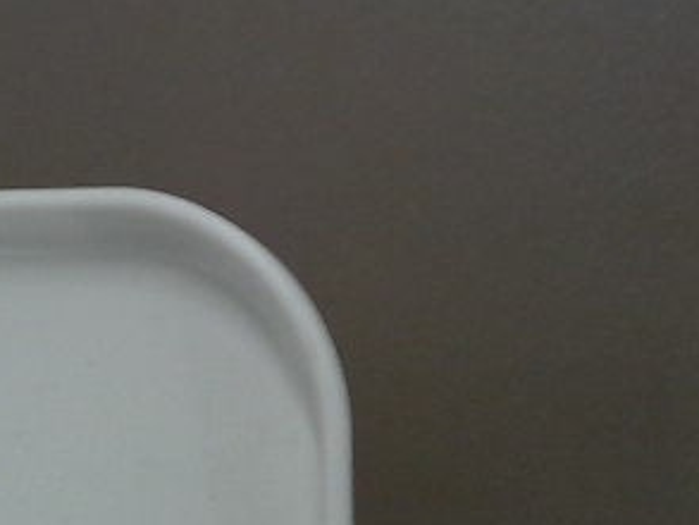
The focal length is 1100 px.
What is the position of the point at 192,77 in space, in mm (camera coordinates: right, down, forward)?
(-36, -42, 249)

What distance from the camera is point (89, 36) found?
0.827 feet

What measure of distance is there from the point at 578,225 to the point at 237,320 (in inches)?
2.94

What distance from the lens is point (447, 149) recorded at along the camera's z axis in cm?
24.1

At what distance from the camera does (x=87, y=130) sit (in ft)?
0.829

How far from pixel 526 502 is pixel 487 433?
0.053 ft

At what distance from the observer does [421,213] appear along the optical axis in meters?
0.243

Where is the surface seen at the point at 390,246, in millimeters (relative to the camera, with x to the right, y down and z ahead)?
(9, -3, 244)

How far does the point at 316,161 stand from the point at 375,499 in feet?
0.246

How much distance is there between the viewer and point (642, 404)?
0.237m

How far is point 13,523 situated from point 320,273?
83 mm

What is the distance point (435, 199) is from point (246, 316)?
0.050m

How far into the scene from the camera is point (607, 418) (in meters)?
0.238

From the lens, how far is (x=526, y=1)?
0.780 ft

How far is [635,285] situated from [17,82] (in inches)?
5.78

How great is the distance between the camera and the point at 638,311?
237mm

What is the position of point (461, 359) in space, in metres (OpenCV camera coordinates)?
(0.024, 0.021, 0.242)

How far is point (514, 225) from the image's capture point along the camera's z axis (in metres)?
0.240
